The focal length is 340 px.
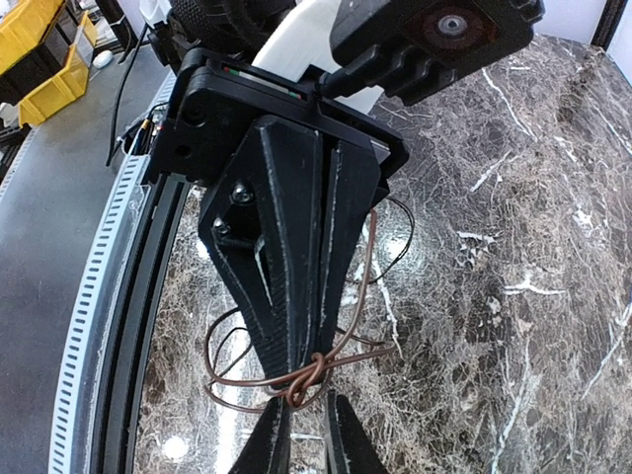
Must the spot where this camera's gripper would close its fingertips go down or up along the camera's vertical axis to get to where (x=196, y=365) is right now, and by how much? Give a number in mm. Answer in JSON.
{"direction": "down", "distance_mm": 68}

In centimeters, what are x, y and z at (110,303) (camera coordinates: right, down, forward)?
(-22.1, 7.4, 33.1)

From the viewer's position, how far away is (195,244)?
0.35m

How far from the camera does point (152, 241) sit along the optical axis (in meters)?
0.36

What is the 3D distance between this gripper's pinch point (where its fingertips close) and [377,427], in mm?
194

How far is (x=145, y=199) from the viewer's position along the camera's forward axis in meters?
0.39

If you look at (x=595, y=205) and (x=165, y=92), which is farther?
(x=165, y=92)

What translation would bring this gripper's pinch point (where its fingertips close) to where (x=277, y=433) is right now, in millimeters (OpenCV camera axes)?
(-7, -6, -24)

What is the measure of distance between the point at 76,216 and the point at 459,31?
49.1cm

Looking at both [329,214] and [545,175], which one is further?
[545,175]

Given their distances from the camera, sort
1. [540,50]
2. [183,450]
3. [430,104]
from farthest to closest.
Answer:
[540,50] > [430,104] > [183,450]

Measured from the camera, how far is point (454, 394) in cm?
24.6

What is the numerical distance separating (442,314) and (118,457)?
1.143ft

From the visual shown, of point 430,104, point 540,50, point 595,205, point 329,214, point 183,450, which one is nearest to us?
point 329,214

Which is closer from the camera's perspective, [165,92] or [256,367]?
[256,367]

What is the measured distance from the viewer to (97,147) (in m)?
0.46

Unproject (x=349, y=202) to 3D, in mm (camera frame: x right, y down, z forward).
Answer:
(13, -11, 107)

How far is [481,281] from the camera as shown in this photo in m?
0.28

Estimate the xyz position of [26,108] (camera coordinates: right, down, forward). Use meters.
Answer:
(-0.573, -0.264, 0.489)

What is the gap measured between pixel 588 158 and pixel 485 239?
21.1cm

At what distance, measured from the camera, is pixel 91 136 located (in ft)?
1.56

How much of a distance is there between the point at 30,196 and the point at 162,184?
11.63 inches

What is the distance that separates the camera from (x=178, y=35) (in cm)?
21.0

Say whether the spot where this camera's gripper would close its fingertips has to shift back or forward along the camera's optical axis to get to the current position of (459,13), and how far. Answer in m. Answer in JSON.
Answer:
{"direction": "back", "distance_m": 0.033}

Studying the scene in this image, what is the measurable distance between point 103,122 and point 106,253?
0.27m

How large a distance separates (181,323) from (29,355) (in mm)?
244

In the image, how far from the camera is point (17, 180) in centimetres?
47.5
